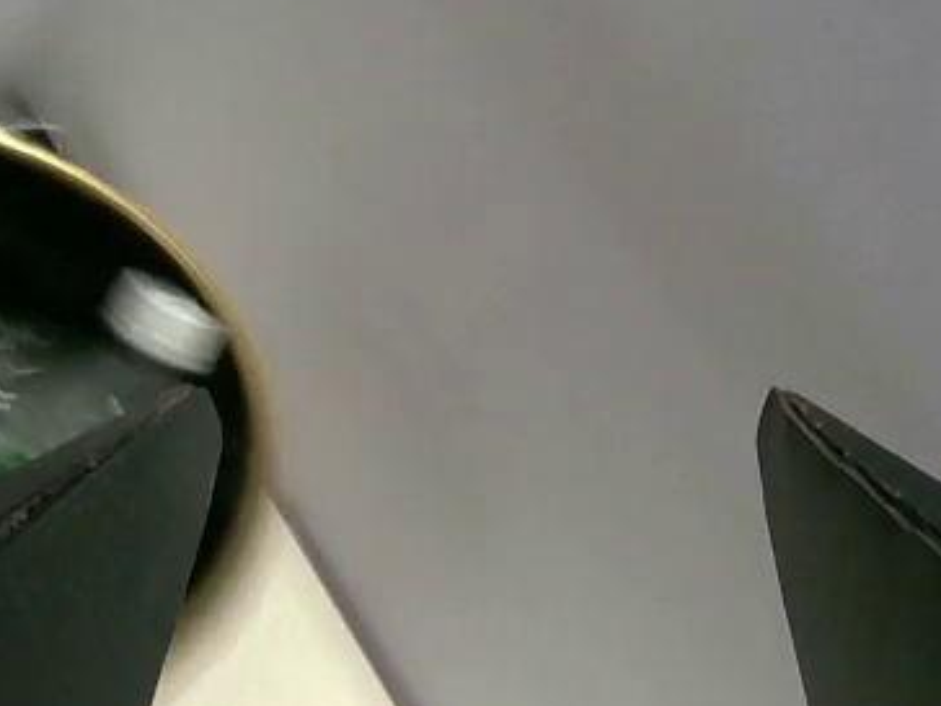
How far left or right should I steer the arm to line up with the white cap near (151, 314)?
128 mm to the left.
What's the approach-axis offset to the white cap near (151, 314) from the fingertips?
140 mm.
